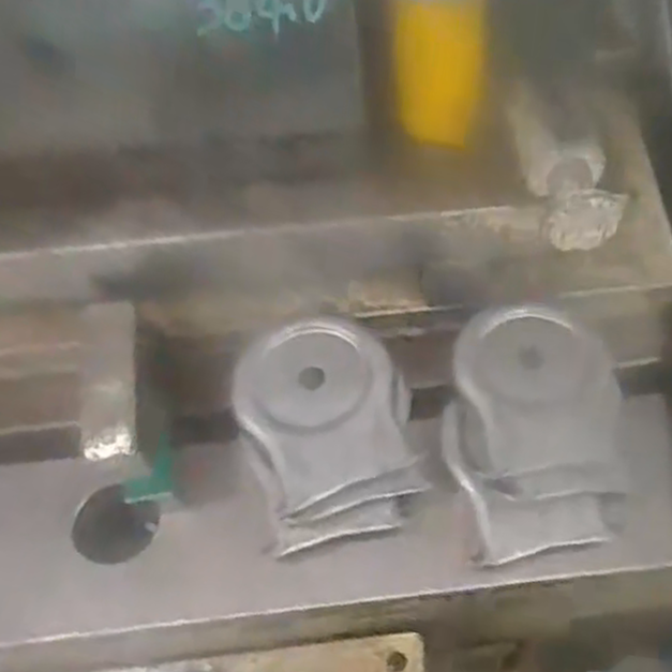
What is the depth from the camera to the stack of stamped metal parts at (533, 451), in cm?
51.2
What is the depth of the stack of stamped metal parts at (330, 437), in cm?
50.8
